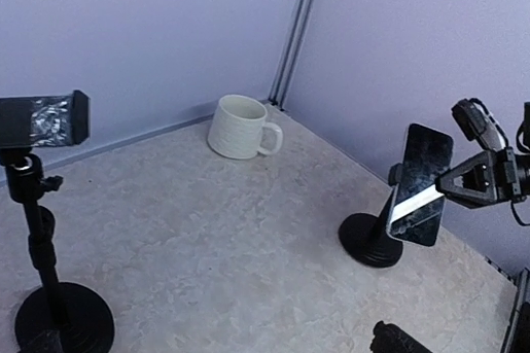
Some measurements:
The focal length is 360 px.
Prompt: What's the minimum gripper opening that fits around the white mug at pixel [239, 122]? Measure in millimetres.
Response: That'd be about 130 millimeters.

Prompt: Based on this photo, what's the distance between the phone at pixel [429, 146] and the white mug at pixel [239, 122]? Measure in millimetres.
Response: roughly 316 millimeters

Prompt: Which is farther out, the phone at pixel [429, 146] or the white mug at pixel [239, 122]?
Response: the white mug

